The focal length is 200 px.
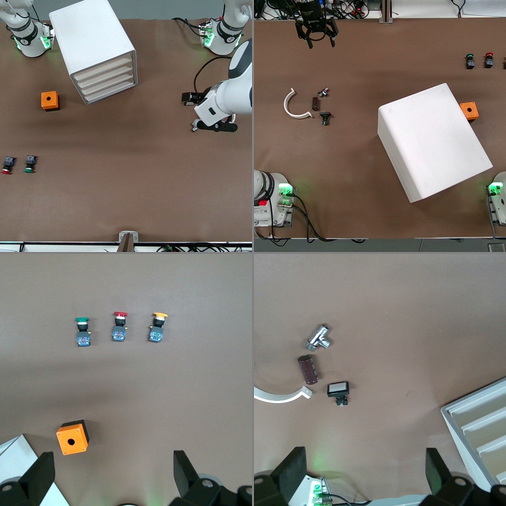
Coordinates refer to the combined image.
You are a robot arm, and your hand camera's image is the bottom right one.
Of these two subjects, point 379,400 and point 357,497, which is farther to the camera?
point 357,497

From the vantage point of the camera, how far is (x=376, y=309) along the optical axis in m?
0.411

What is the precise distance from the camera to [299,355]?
0.441 metres

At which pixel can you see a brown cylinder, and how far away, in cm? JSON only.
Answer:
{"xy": [309, 369], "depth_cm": 43.4}

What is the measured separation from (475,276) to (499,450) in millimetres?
362

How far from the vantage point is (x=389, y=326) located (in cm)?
43.3

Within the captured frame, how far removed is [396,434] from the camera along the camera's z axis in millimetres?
609

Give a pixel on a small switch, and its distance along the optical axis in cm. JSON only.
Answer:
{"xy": [338, 392], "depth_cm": 46.6}

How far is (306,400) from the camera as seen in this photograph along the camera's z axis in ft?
1.657

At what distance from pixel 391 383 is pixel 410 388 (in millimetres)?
53

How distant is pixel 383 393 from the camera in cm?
52.4

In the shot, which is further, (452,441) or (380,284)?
(452,441)

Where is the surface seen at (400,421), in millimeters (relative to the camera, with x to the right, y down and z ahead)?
(58, 118, 582)

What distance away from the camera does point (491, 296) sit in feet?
1.400

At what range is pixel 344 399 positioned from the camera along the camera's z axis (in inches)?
19.53

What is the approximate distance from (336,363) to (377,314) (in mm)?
140

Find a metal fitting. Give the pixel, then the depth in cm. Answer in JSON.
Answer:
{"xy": [320, 337], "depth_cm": 40.7}

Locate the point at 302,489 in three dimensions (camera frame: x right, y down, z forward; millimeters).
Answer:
(-241, 341, 622)

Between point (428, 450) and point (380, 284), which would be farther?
point (380, 284)

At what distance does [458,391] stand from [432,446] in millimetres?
219
